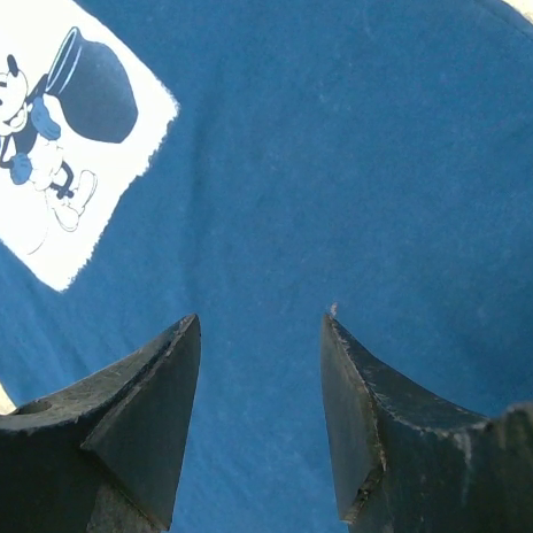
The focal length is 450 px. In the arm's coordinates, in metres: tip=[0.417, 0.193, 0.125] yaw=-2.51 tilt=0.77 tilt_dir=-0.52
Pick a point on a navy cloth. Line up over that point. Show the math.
Navy cloth: at (411, 163)
Going straight down, the gripper lands at: (340, 270)
Gap right in the picture ≈ 0.035 m
Gap up in the picture ≈ 0.056 m
Picture right, in the arm's axes = (cos(yaw), sin(yaw)) = (cos(-2.51), sin(-2.51)) = (-0.807, -0.590)
Picture up, in the arm's axes = (-sin(yaw), cos(yaw)) = (0.590, -0.807)
Move = gap right * picture right + gap up * picture up = 0.035 * (-0.807, -0.590) + 0.056 * (0.590, -0.807) = (0.005, -0.066) m
New position = tip + move = (0.417, 0.193) + (0.005, -0.066) = (0.422, 0.127) m
Distance to move = sqrt(0.005^2 + (-0.066)^2) = 0.066 m
Lined up before moving (within 0.02 m)? 0.066 >= 0.02, so no
